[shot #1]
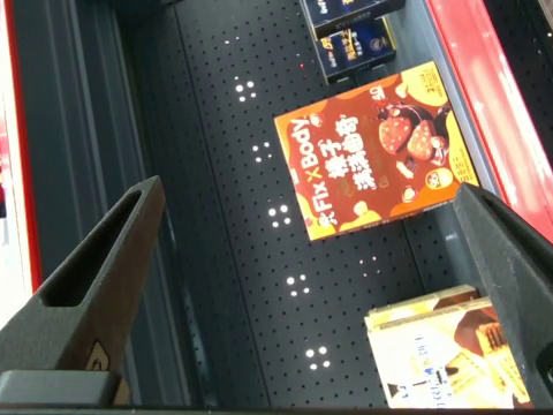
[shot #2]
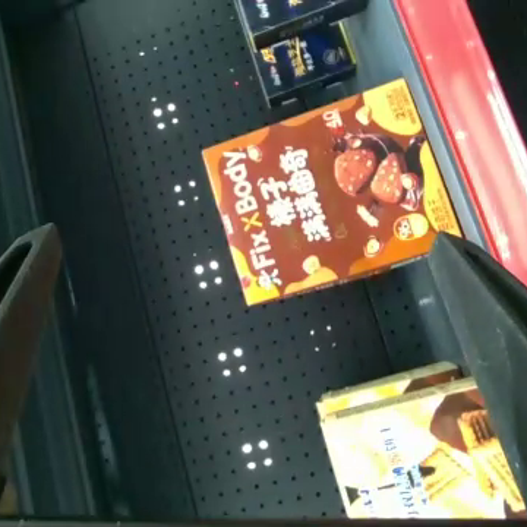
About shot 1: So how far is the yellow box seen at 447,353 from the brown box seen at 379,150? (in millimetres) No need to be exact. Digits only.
205

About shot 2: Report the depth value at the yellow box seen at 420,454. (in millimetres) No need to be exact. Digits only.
353

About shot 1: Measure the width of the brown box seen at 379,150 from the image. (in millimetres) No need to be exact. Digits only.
170

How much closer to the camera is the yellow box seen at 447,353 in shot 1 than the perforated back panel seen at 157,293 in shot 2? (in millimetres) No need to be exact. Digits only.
276

